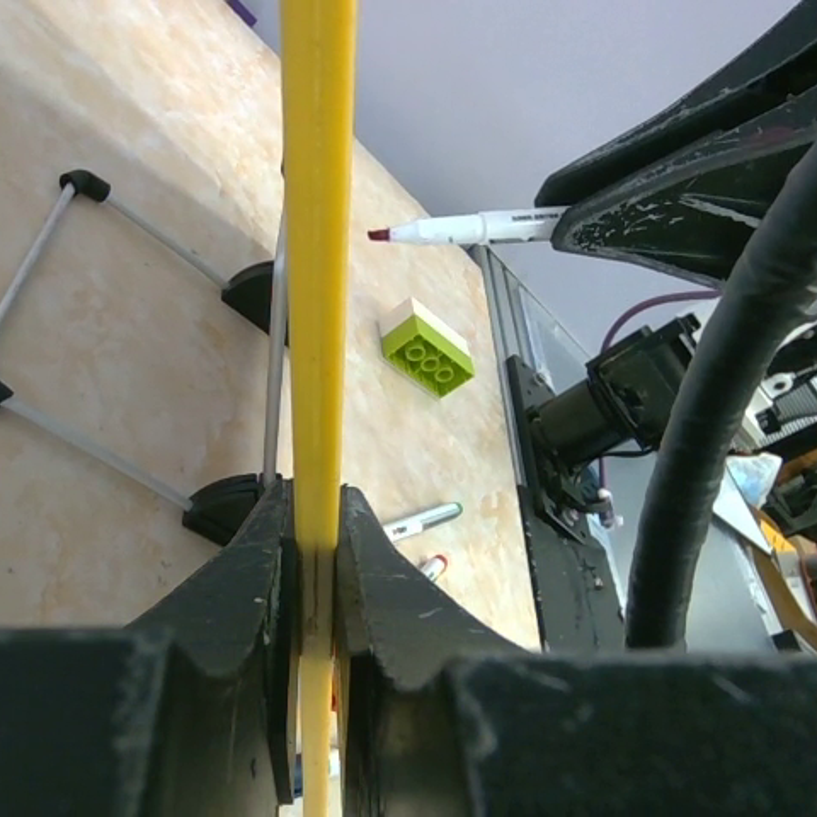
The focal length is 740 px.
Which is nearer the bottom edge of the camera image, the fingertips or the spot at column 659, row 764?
The spot at column 659, row 764 is nearer the bottom of the camera image than the fingertips.
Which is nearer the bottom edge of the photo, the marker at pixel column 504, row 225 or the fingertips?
The fingertips are closer to the bottom edge than the marker at pixel column 504, row 225.
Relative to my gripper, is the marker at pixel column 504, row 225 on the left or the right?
Right, no doubt.
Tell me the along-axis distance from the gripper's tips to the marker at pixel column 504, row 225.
Roughly 108 mm.
